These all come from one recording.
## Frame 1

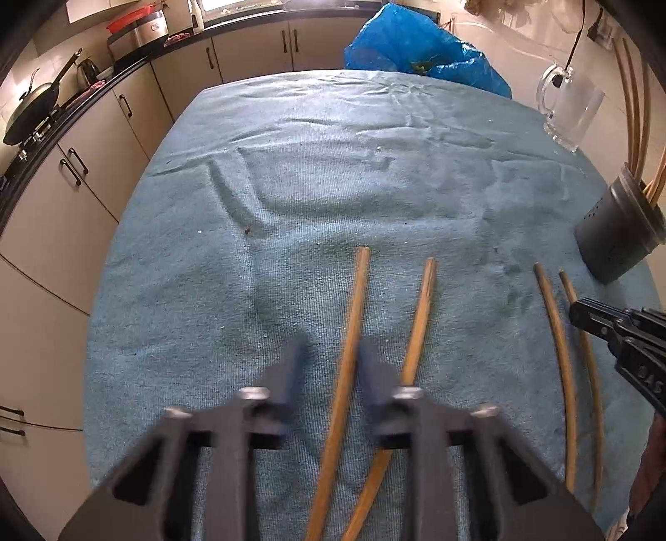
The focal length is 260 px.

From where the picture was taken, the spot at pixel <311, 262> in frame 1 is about 150 mm away.
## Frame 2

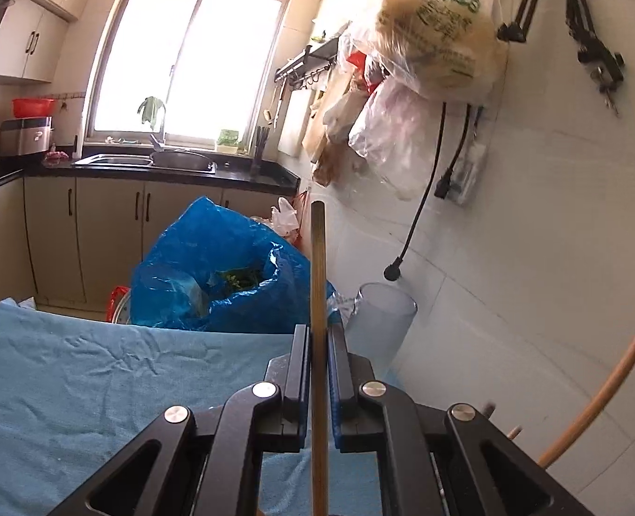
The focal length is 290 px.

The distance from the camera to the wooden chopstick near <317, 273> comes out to 134 mm.
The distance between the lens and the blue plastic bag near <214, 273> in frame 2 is 661 mm.
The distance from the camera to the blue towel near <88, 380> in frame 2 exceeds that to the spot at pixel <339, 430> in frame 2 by 181 mm.
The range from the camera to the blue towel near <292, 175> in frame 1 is 184 mm.
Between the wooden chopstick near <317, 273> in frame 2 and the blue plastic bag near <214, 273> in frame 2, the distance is 584 mm.
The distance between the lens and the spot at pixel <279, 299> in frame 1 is 139 mm.
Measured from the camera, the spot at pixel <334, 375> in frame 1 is 121 mm away.
